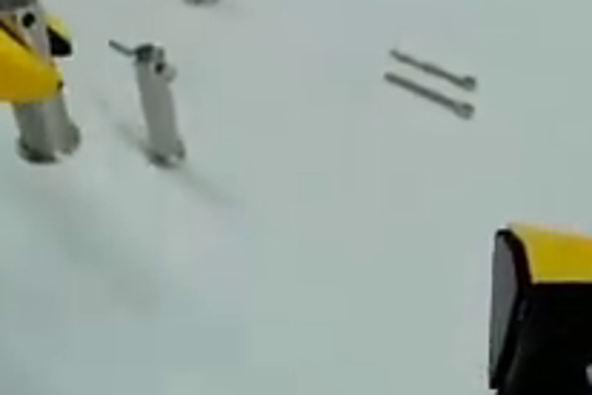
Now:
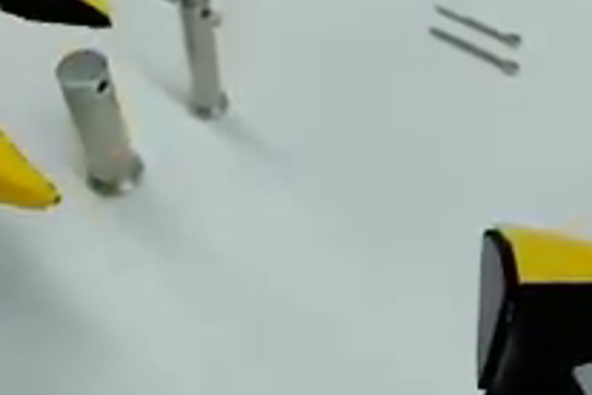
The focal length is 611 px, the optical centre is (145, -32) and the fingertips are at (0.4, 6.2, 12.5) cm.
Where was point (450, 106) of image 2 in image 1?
[405, 149]
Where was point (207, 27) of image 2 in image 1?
[161, 81]
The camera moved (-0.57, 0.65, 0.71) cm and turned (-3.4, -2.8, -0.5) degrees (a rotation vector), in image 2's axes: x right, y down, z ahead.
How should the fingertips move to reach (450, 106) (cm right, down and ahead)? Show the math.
In image 1: (405, 149)
Lens distortion: too large to triangulate
Estimated depth ≈ 24.7 cm
Right of the camera ≈ 13.8 cm
Down from the camera ≈ 6.2 cm
From the fingertips = (right, down, depth) - fingertips = (13.8, 6.2, 24.7) - (0.4, 6.2, 12.5) = (13.4, 0.0, 12.2) cm
Between the fingers? no
